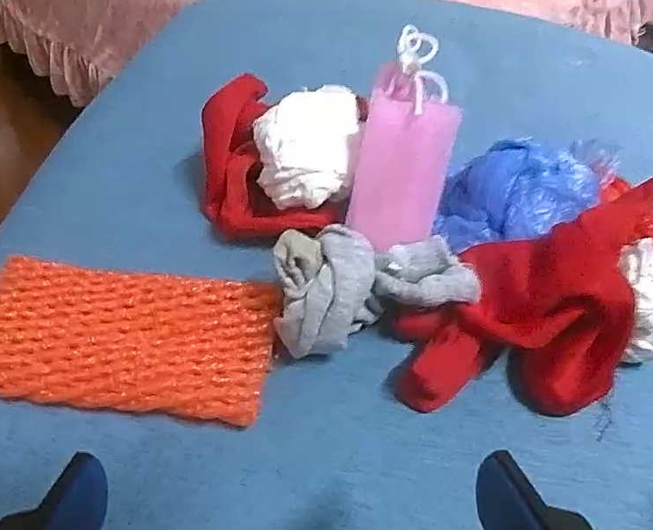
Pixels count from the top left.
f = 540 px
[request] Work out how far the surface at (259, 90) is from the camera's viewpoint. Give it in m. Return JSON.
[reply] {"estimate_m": 0.276}
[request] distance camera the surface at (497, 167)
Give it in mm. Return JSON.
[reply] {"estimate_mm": 236}
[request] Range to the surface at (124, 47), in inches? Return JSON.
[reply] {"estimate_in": 32.4}
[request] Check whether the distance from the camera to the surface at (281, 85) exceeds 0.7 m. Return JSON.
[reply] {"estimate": false}
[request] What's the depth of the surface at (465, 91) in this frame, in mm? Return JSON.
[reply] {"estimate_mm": 369}
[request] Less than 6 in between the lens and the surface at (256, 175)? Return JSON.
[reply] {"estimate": false}
